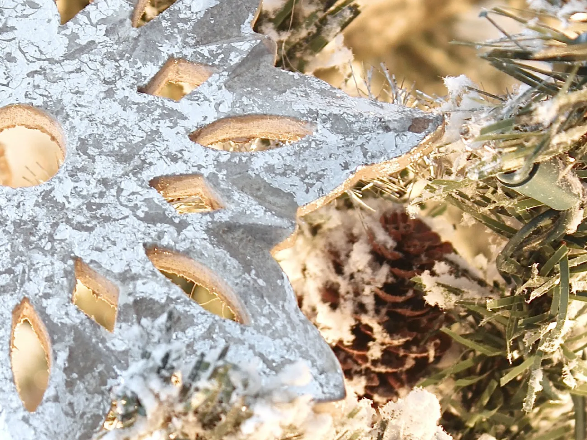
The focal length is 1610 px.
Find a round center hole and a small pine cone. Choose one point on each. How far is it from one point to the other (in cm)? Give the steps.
Round center hole: at (19, 146), depth: about 32.0 cm
Small pine cone: at (375, 297), depth: about 26.3 cm
Difference across the image: about 6.9 cm
Depth difference = 32.0 - 26.3 = 5.7 cm
Straight-line distance = sqrt(difference across the image^2 + depth difference^2) = sqrt(6.9^2 + 5.7^2) = 8.9 cm
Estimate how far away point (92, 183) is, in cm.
23.6
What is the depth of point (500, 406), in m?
0.265
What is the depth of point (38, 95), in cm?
24.3
